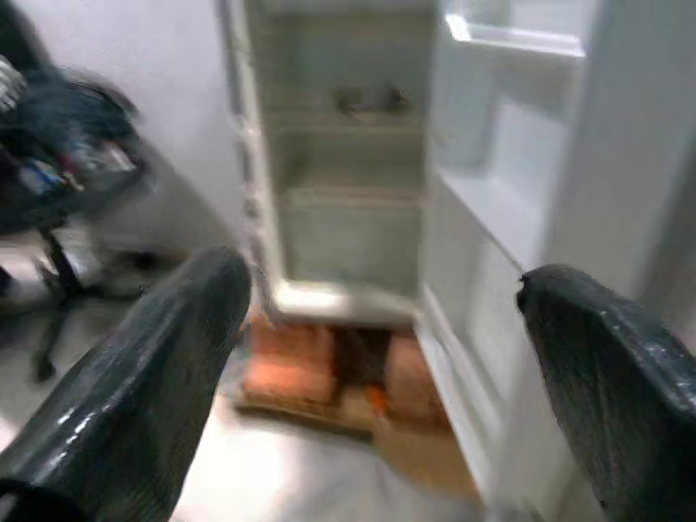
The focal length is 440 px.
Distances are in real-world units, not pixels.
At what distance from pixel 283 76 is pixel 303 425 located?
0.75 metres

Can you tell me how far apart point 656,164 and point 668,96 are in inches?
1.76

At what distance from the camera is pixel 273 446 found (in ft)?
3.04

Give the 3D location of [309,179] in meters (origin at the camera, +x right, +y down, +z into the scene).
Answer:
(-0.084, -0.163, 0.964)

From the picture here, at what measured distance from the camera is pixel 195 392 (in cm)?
7.5

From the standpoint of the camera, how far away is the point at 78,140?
105.2 cm

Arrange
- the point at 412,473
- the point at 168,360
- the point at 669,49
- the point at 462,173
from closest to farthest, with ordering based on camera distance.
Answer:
the point at 168,360 → the point at 669,49 → the point at 462,173 → the point at 412,473

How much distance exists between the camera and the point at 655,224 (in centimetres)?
31.4

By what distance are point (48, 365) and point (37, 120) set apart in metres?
0.60

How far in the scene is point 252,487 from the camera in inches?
33.65

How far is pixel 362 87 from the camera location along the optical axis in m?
1.01

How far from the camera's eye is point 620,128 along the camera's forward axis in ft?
0.93

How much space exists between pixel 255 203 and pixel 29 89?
0.68 metres

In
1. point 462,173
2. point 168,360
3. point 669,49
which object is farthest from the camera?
point 462,173

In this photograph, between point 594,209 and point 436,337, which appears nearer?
point 594,209

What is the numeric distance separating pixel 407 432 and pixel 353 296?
0.30m

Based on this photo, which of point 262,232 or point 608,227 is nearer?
point 608,227

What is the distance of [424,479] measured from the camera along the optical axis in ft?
2.80

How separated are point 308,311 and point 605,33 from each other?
2.558 ft

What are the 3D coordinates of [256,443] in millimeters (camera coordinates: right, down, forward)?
(-196, 406, 931)

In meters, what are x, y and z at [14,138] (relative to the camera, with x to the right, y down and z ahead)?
(-0.742, -0.257, 0.968)

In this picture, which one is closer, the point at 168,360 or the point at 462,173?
the point at 168,360

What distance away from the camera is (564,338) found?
0.08m
